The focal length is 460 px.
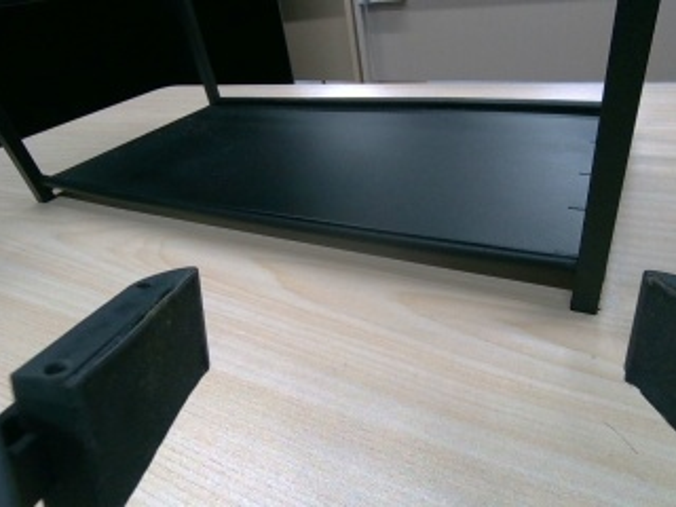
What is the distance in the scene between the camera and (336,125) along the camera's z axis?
17.90 inches

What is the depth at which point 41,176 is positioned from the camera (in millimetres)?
426

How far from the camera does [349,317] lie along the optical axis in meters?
0.24

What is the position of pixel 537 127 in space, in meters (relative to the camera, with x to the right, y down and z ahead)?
(0.169, -0.106, 0.377)

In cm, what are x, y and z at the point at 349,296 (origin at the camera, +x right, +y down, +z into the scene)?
(0.7, 2.3, 24.9)

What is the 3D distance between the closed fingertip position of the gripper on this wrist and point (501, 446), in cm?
9.5

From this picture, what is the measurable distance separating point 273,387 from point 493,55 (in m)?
1.45

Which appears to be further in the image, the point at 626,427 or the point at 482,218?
the point at 482,218

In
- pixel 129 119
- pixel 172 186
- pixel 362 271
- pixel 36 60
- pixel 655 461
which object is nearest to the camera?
pixel 655 461

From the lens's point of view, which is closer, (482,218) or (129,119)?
(482,218)

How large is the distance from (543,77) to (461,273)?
1.34 metres

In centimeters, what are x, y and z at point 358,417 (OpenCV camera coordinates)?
(0.8, 6.7, 18.7)

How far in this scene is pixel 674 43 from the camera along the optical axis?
1.11 m

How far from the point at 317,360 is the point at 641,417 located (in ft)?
0.44

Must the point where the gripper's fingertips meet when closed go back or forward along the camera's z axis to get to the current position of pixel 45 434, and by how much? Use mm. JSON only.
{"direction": "back", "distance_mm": 48}

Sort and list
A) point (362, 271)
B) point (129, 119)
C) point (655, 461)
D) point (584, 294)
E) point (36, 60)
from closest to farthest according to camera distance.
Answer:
point (655, 461)
point (584, 294)
point (362, 271)
point (129, 119)
point (36, 60)

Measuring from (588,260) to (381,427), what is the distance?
119mm

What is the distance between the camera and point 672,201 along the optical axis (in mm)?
277

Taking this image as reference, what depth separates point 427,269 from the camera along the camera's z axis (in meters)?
0.26

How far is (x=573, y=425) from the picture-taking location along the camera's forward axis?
0.17m

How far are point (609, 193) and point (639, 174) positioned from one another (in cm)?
16.5

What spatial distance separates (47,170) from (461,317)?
1.510 feet

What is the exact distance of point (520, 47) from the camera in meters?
1.33

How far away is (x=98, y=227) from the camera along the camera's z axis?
373mm

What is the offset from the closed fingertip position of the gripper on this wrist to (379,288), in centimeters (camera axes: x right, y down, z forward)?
(0.6, 1.2, 13.9)

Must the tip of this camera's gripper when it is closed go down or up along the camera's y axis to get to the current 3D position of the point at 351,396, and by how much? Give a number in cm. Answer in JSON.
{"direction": "down", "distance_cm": 5.4}

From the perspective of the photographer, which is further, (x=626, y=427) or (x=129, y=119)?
(x=129, y=119)
